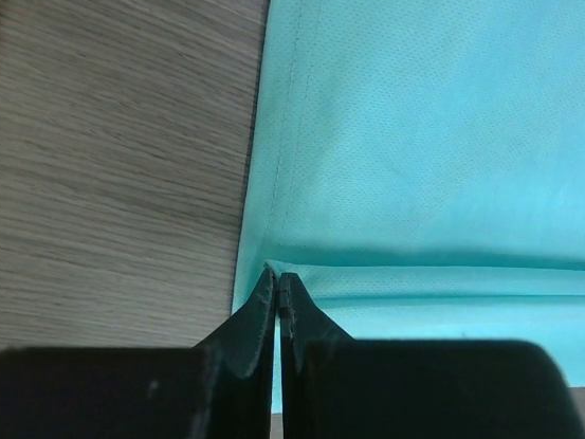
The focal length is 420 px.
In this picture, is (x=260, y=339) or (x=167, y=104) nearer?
(x=260, y=339)

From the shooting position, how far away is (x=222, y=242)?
0.543 ft

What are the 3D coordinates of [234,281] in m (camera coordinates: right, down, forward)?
(-0.025, 0.026, 0.175)

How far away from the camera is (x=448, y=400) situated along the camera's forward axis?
0.102ft

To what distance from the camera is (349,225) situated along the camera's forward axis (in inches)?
6.88

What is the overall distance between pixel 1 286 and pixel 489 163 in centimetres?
20.1

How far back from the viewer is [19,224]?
14.2cm

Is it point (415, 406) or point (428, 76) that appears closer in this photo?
point (415, 406)

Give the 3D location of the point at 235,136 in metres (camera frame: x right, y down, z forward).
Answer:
(-0.020, -0.029, 0.149)

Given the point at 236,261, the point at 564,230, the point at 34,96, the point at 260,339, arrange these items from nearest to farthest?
the point at 260,339 → the point at 34,96 → the point at 236,261 → the point at 564,230

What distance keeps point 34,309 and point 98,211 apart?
4.9 cm

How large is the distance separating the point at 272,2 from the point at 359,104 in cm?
4.6

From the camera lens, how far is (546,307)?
22.3 cm

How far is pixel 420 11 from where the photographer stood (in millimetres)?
147

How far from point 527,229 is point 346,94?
11.7cm

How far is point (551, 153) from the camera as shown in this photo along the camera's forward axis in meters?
0.186

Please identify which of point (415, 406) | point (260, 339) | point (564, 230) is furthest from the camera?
point (564, 230)

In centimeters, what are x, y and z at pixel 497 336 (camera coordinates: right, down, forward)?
(11.0, 6.3, 21.9)

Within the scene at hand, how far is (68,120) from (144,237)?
4.8 cm

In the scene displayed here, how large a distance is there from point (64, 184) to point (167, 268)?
0.048 meters

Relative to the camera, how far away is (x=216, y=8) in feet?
0.425

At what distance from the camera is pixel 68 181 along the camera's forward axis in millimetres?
140
